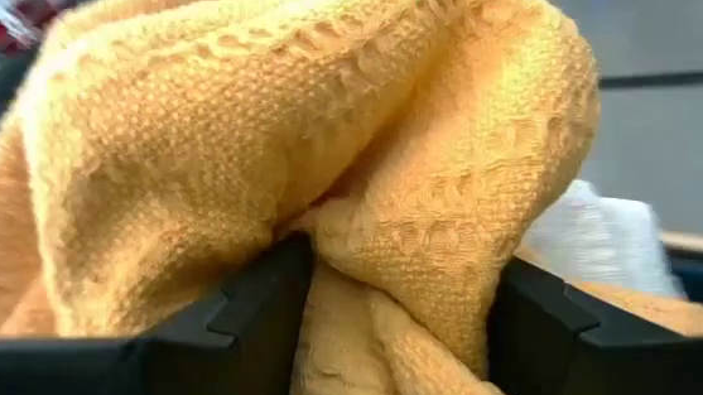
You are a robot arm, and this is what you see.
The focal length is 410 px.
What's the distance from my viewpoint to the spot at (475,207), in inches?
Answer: about 3.1 in
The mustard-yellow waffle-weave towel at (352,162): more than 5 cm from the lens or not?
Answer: yes
